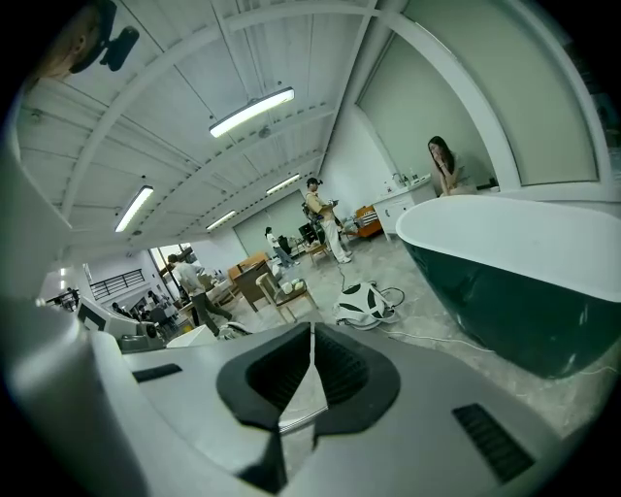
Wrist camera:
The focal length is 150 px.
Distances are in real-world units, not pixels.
Distance, point (x=264, y=205) to point (x=386, y=196)?
13.7ft
Distance, point (x=255, y=314) to point (x=352, y=225)?
9.3ft
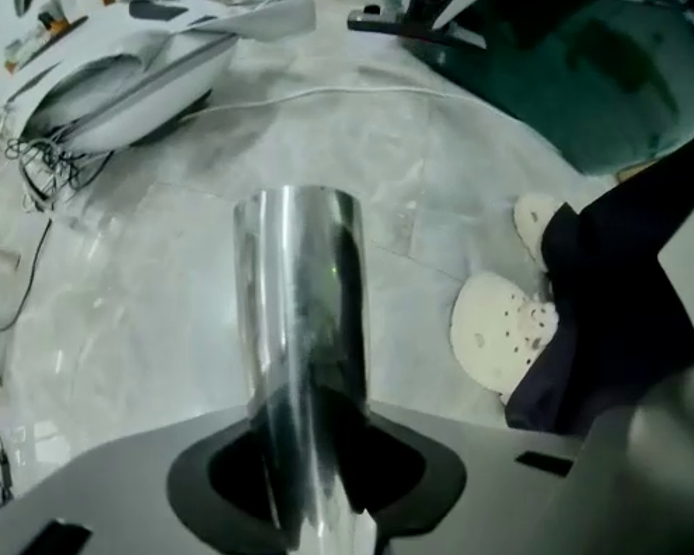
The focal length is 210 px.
Distance, point (x=372, y=208) to point (x=408, y=317)?
0.5ft
Distance, point (x=368, y=243) to point (x=174, y=341)?
0.9ft
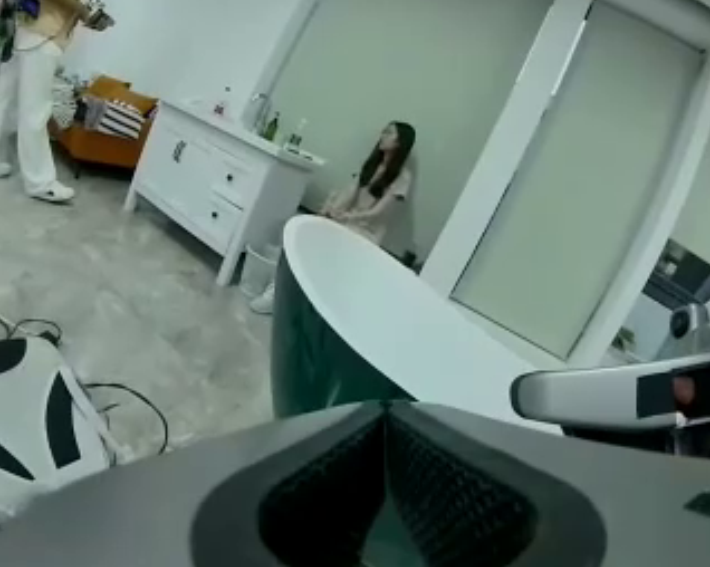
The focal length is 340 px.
Distance, point (x=126, y=302) to point (x=670, y=65)?
10.3ft
Distance, point (x=210, y=88) to point (x=398, y=79)?
4.6ft
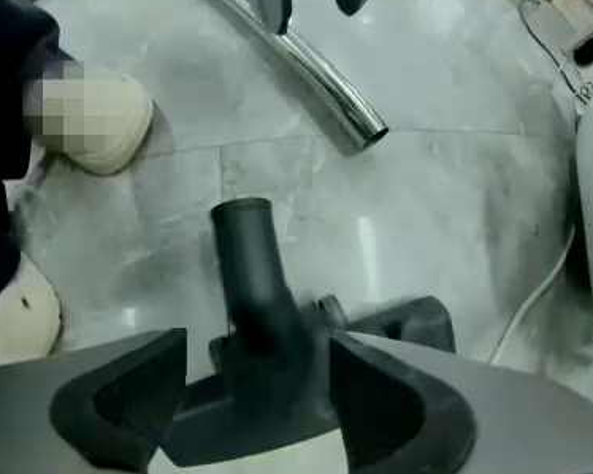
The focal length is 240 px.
Distance, point (x=178, y=108) to point (x=432, y=138)?
0.9ft
Distance, point (x=289, y=173) to point (x=168, y=224)?
0.4ft
